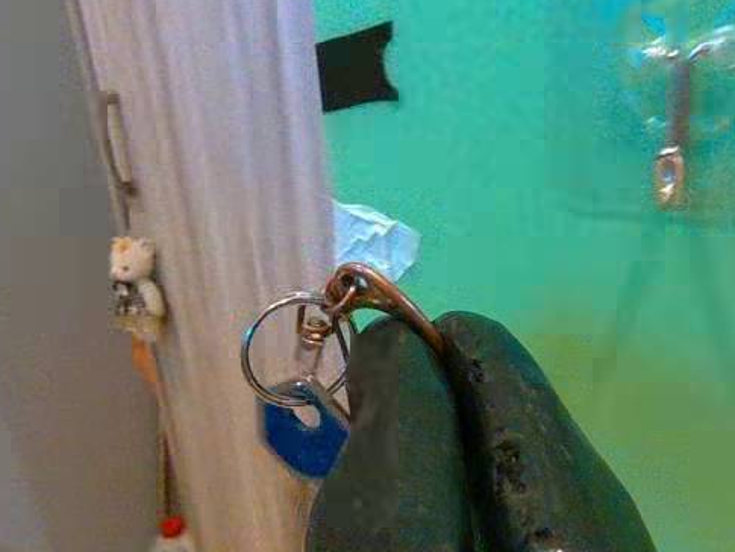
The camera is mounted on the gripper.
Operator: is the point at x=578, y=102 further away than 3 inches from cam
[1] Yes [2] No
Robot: [1] Yes
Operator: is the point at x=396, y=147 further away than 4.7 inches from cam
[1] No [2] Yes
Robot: [2] Yes
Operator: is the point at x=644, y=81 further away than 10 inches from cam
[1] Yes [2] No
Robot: [2] No
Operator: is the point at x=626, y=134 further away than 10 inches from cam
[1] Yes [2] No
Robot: [2] No
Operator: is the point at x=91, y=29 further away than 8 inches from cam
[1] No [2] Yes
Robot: [2] Yes
